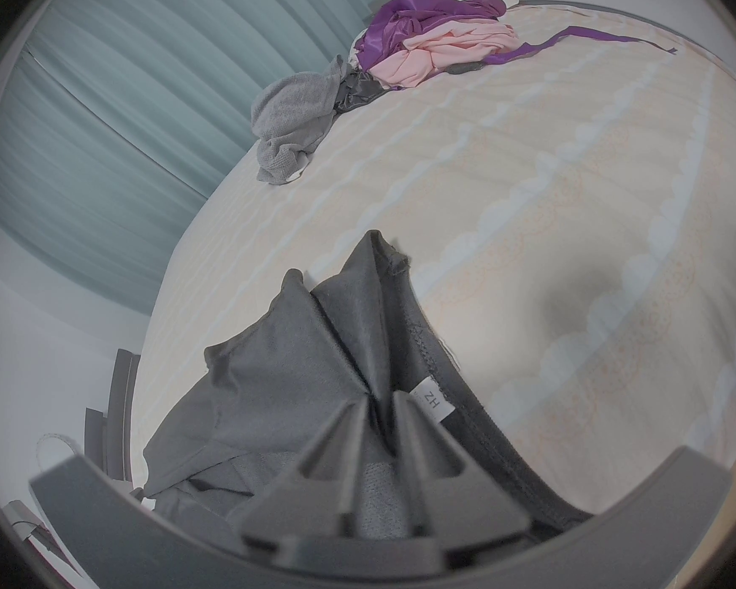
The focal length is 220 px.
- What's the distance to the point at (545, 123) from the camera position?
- 4.2in
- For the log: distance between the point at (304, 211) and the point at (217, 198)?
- 32.4in
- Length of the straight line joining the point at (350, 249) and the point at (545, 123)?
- 7.3in
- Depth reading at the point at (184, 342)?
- 12.7in
